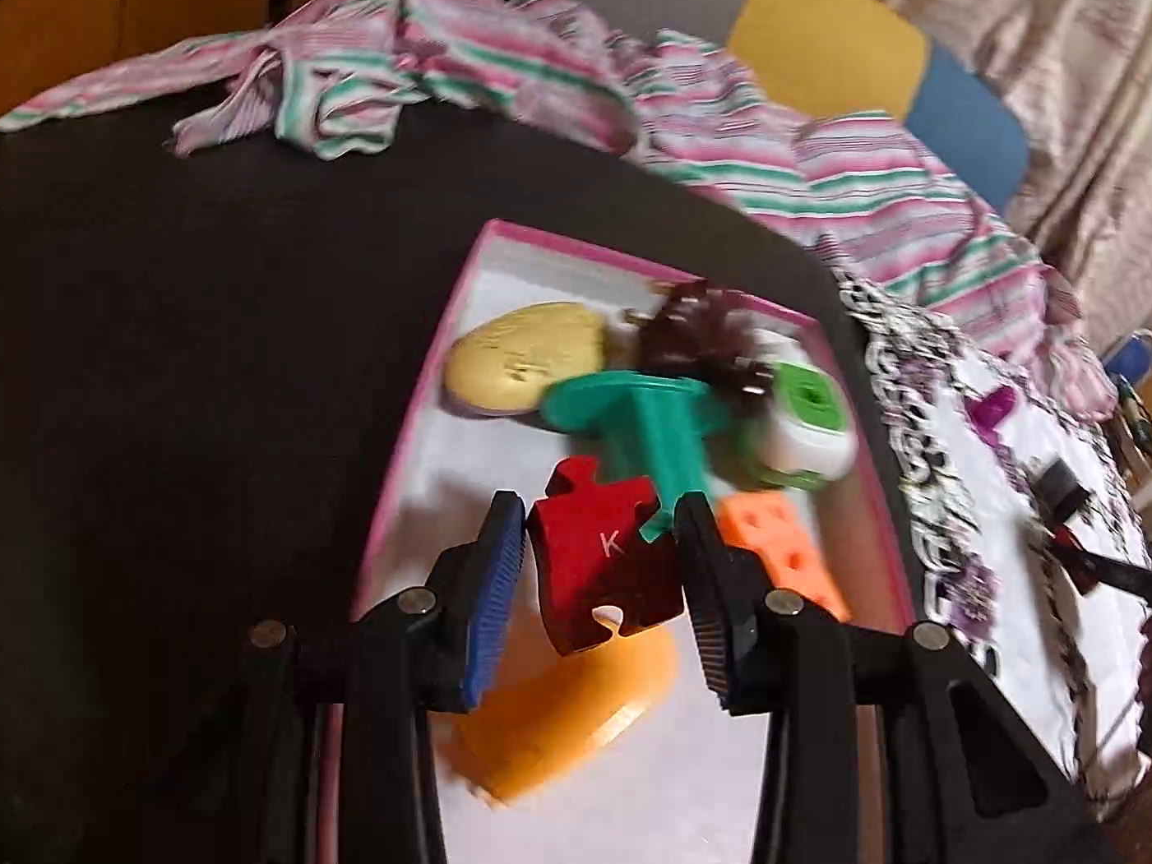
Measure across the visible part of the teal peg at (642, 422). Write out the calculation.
Real size ≈ 5.5 cm
Opposite edges: (600, 372), (703, 493)
Size in pixels = √((703 − 600)² + (493 − 372)²) = 159 px
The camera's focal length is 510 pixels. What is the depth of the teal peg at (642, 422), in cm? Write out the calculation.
Depth = focal length × real size / size in pixels = 510 × 5.5 / 159 = 17.6 cm
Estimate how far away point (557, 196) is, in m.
0.34
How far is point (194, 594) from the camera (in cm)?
11.1
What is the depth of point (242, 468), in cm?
14.5
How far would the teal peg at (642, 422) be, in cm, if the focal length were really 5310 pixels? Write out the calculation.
Depth = focal length × real size / size in pixels = 5310 × 5.5 / 159 = 183.7 cm
